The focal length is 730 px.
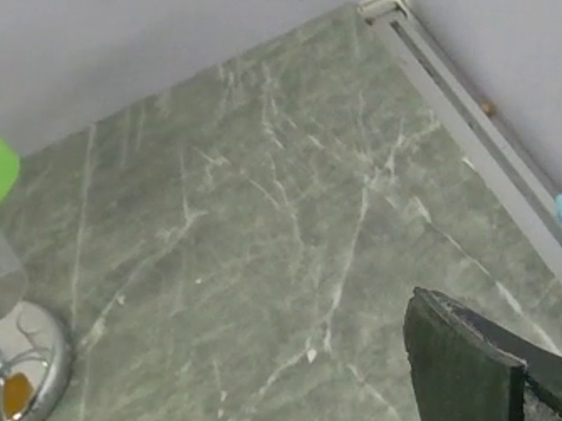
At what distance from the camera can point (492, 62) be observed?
66.4cm

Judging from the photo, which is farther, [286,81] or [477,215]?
[286,81]

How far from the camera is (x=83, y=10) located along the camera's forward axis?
2.410 ft

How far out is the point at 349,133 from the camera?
71.4cm

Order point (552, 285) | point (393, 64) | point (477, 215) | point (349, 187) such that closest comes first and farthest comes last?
1. point (552, 285)
2. point (477, 215)
3. point (349, 187)
4. point (393, 64)

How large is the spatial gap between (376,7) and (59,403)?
1.740 ft

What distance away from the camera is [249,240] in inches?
26.40

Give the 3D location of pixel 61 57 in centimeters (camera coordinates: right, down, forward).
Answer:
(-23.7, -16.4, 76.3)

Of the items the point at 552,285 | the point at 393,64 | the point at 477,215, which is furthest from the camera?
the point at 393,64

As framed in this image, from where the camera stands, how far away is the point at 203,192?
2.368 ft

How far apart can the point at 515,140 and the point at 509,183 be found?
0.185ft

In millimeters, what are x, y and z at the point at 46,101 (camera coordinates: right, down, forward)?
(-264, -122, 795)

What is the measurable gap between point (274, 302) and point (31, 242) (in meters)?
0.287

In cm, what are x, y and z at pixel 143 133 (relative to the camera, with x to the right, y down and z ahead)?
(-15.4, -8.5, 79.6)

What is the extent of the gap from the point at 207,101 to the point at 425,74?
23.3 centimetres

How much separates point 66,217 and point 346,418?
0.374m

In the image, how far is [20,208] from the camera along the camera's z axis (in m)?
0.779

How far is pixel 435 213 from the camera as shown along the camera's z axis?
0.633m

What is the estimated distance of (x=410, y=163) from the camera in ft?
2.205

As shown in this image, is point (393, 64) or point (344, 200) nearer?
point (344, 200)

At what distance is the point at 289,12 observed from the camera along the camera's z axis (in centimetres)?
81.4

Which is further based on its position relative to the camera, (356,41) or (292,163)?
(356,41)

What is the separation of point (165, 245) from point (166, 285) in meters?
0.046
